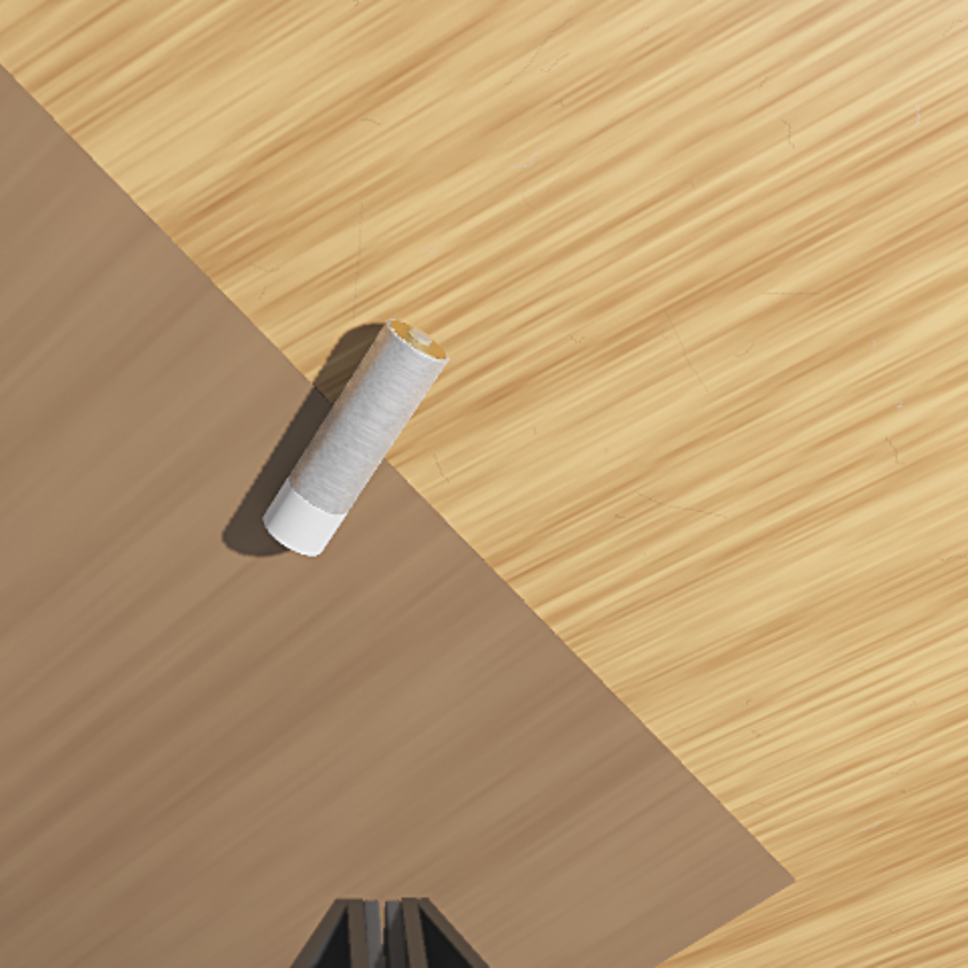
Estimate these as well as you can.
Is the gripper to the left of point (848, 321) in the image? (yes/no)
yes

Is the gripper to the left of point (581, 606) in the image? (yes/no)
yes

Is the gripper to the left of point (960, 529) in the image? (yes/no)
yes

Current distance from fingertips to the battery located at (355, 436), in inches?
about 4.6in

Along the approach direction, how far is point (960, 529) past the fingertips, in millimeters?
about 129mm

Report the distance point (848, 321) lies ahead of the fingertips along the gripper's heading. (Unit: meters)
about 0.131m

